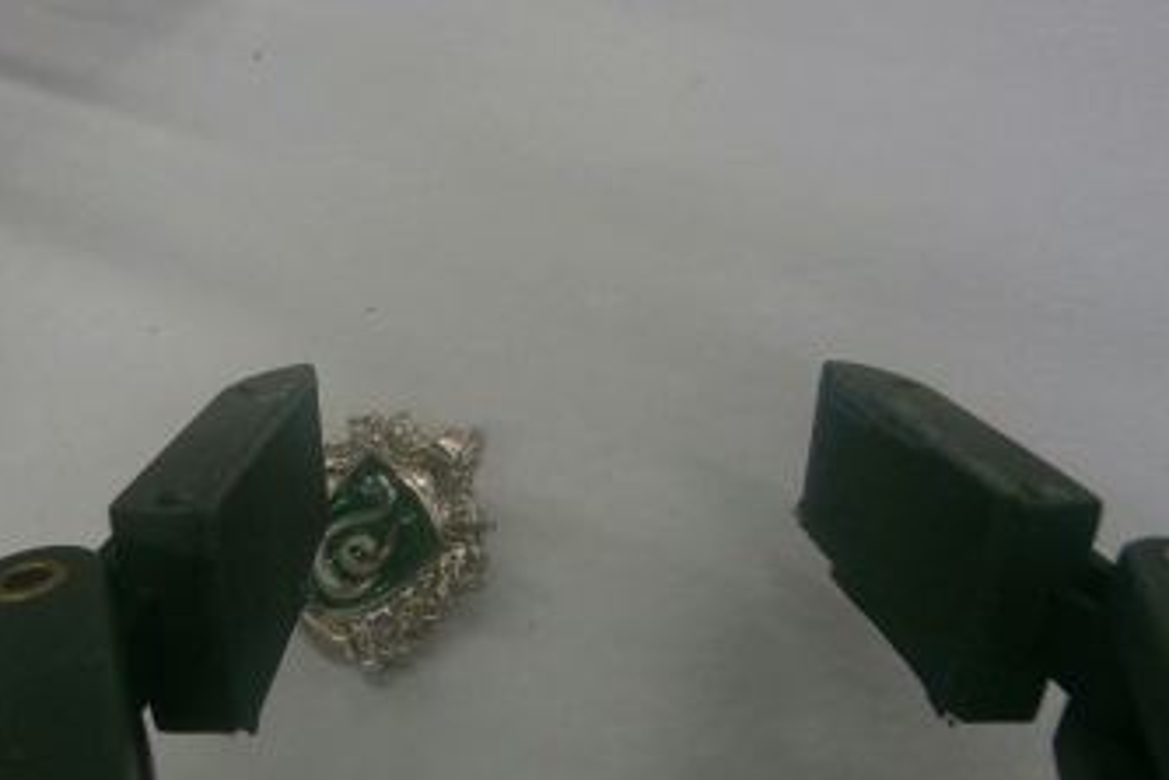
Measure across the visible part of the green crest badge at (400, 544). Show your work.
True size ~ 3.4 cm
Opposite edges: (386, 661), (416, 425)
Size in pixels = sqrt((416 - 386)**2 + (661 - 425)**2) = 238 px
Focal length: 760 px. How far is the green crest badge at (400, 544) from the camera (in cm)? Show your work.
Distance = focal length * true size / size in pixels = 760 * 3.4 / 238 = 10.9 cm
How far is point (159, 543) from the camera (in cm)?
6.5
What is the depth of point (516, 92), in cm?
16.4
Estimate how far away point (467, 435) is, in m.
0.11
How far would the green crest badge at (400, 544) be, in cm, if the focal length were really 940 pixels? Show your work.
Distance = focal length * true size / size in pixels = 940 * 3.4 / 238 = 13.4 cm
